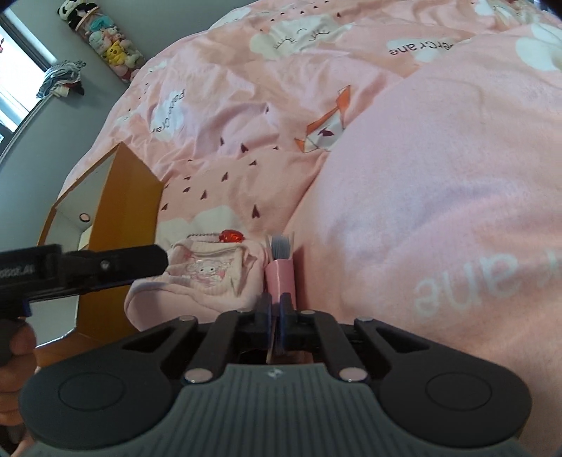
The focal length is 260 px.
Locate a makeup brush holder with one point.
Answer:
[279,277]

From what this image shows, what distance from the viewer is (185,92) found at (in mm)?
445

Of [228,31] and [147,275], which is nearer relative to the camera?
[147,275]

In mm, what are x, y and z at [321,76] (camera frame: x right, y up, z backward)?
(65, 235, -336)

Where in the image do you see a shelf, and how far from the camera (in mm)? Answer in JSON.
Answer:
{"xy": [118, 227], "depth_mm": 271}

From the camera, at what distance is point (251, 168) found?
31.6 centimetres

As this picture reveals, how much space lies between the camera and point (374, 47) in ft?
1.111

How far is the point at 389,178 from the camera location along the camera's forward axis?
0.151 m

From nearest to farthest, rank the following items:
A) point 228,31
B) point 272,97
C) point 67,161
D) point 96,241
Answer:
point 96,241 → point 272,97 → point 228,31 → point 67,161

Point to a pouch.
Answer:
[207,277]

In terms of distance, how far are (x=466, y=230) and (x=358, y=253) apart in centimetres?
7.5

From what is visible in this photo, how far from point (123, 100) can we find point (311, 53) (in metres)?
0.836

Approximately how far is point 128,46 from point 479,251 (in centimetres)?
242.8

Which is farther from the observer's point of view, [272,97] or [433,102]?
[272,97]

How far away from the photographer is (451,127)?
0.392 ft

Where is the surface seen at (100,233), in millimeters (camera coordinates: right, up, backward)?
(-189, 3, -238)

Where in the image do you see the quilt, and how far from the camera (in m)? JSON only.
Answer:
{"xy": [422, 211], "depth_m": 0.122}

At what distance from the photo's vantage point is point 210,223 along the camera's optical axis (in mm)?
304

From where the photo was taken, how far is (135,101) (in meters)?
0.767

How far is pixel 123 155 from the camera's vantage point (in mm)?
332

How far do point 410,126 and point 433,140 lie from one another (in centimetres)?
2.7
